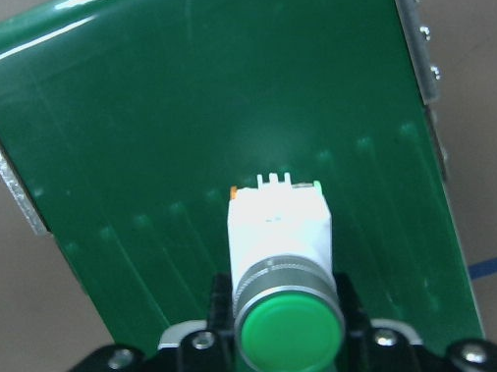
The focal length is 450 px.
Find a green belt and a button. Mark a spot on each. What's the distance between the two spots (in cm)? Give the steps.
Green belt: pixel (202, 97), depth ≈ 16.2 cm
Button: pixel (278, 235), depth ≈ 13.8 cm
Offset across the image ≈ 5.0 cm
Depth offset = 16.2 - 13.8 = 2.4 cm
Distance = √(offset across the image² + depth offset²) = √(5.0² + 2.4²) = 5.5 cm
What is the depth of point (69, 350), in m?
0.288
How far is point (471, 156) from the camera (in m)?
0.238
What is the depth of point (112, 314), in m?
0.191
